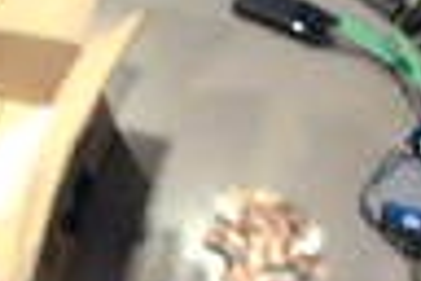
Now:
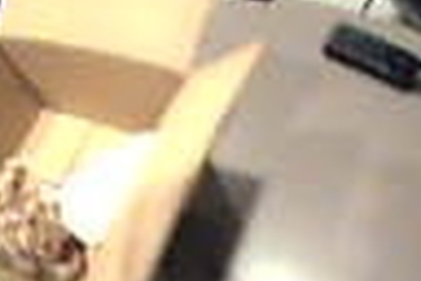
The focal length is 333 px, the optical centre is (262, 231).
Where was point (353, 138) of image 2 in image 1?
[260, 96]
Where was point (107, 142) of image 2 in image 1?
[13, 117]
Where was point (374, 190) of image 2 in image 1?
[281, 147]
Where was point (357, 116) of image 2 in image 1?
[265, 74]
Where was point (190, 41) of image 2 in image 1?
[86, 12]
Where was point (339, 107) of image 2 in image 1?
[248, 66]
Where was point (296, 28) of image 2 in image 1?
out of view
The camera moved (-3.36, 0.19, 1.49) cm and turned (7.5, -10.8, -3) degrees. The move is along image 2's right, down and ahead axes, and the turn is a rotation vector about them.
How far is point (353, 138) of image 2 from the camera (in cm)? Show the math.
Same point in image 1: (260, 96)
Lens distortion: too large to triangulate
Depth by eye ≈ 44.1 cm
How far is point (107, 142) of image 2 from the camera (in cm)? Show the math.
Same point in image 1: (13, 117)
Lens distortion: too large to triangulate
Depth by eye ≈ 40.1 cm
